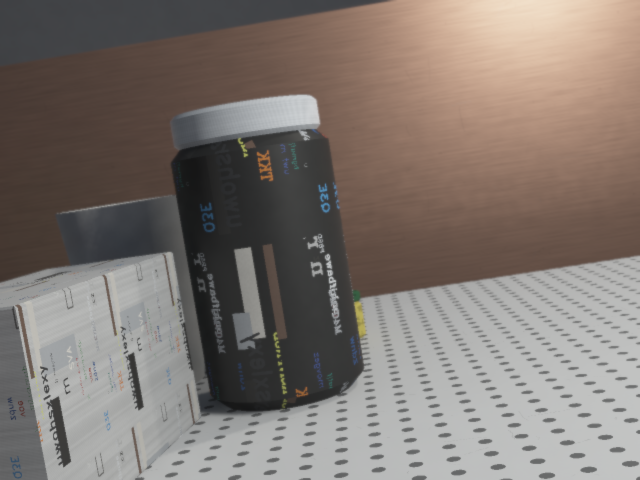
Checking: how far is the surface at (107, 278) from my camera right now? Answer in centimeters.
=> around 31.4 centimeters
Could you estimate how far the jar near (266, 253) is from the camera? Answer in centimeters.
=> around 36.5 centimeters
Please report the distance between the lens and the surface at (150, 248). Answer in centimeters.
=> around 43.0 centimeters
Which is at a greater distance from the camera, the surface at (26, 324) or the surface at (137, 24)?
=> the surface at (137, 24)
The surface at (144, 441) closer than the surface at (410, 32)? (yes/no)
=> yes
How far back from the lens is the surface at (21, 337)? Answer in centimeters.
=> around 25.5 centimeters
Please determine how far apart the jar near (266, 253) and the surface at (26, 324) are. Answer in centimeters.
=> around 12.6 centimeters
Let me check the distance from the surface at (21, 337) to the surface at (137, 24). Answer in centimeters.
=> around 323.7 centimeters
